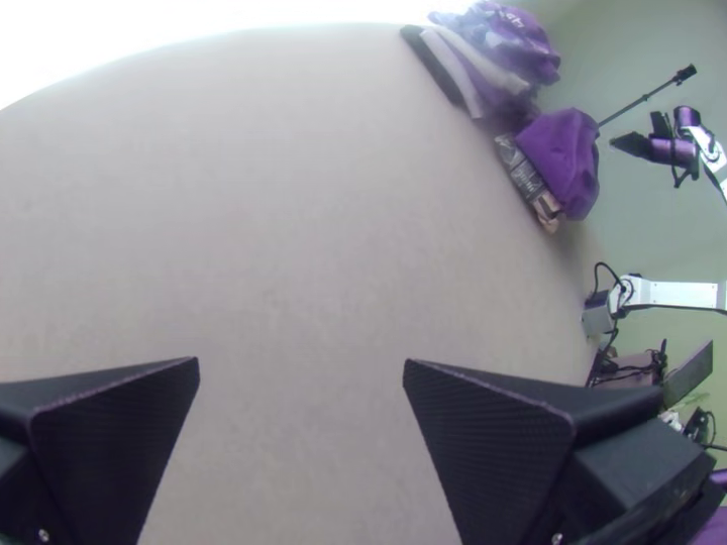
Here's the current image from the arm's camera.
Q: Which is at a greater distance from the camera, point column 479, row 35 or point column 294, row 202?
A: point column 479, row 35
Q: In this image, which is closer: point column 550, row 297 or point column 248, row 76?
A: point column 248, row 76
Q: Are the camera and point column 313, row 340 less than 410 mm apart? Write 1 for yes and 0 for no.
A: 1
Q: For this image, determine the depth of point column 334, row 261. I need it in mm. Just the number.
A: 319
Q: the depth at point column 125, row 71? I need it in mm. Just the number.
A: 254
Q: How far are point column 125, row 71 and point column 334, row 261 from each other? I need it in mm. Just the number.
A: 300
